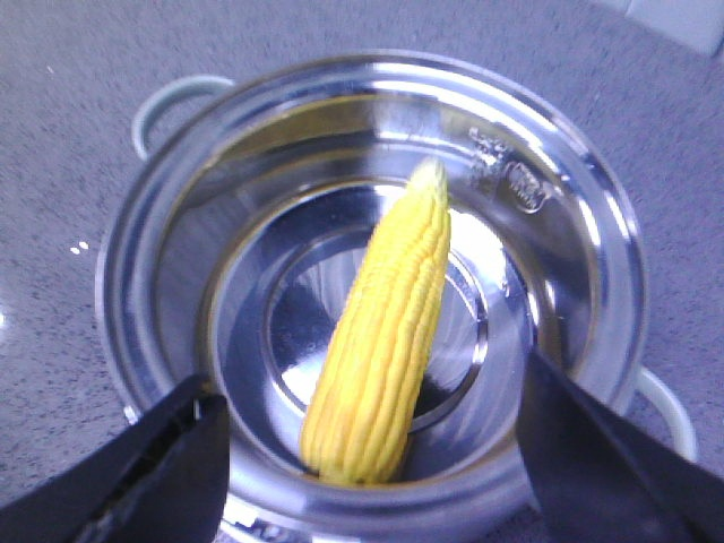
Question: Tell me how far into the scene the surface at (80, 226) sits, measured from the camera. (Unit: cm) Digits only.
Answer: 41.8

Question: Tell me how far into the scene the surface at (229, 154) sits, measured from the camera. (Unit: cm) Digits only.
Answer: 29.3

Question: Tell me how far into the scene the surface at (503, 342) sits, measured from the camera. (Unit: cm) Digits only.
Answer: 29.9

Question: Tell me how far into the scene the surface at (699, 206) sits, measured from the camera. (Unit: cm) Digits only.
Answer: 41.4

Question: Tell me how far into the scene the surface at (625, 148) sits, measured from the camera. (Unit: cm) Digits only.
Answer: 44.2

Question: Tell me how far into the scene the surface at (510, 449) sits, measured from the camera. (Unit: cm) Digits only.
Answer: 21.2

